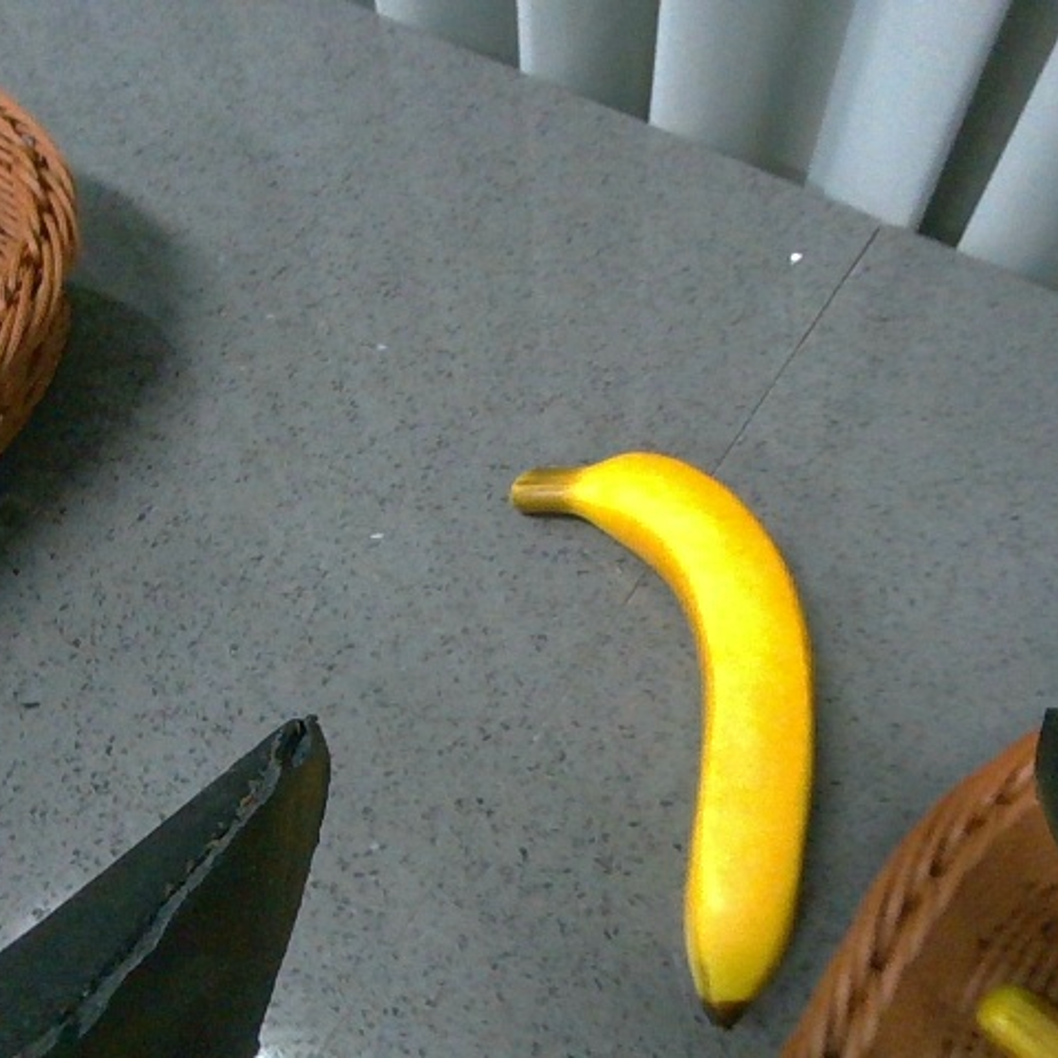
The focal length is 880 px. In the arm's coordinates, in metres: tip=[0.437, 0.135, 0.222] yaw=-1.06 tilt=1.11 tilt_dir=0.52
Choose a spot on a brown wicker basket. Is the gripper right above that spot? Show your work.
Brown wicker basket: pixel (929, 909)
Going straight down, the gripper lands at: (606, 973)
Offset right in the picture ≈ 0.077 m
Offset up in the picture ≈ 0.007 m
Picture right, in the arm's axes = (cos(yaw), sin(yaw)) = (cos(-1.06), sin(-1.06)) = (0.489, -0.872)
Picture up, in the arm's axes = (-sin(yaw), cos(yaw)) = (0.872, 0.489)
Move = offset right * picture right + offset up * picture up = 0.077 * (0.489, -0.872) + 0.007 * (0.872, 0.489) = (0.044, -0.064) m
New position = tip + move = (0.437, 0.135) + (0.044, -0.064) = (0.481, 0.071) m
Length of the move = sqrt(0.044^2 + (-0.064)^2) = 0.078 m
Lined up (within 0.02 m)? 0.078 >= 0.02, so no
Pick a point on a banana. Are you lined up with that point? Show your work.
Banana: pixel (675, 516)
Going straight down, the gripper lands at: (606, 973)
Offset right in the picture ≈ 0.023 m
Offset up in the picture ≈ 0.139 m
Picture right, in the arm's axes = (cos(yaw), sin(yaw)) = (cos(-1.06), sin(-1.06)) = (0.489, -0.872)
Picture up, in the arm's axes = (-sin(yaw), cos(yaw)) = (0.872, 0.489)
Move = offset right * picture right + offset up * picture up = 0.023 * (0.489, -0.872) + 0.139 * (0.872, 0.489) = (0.132, 0.048) m
New position = tip + move = (0.437, 0.135) + (0.132, 0.048) = (0.569, 0.183) m
Length of the move = sqrt(0.132^2 + 0.048^2) = 0.140 m
Lined up (within 0.02 m)? 0.140 >= 0.02, so no
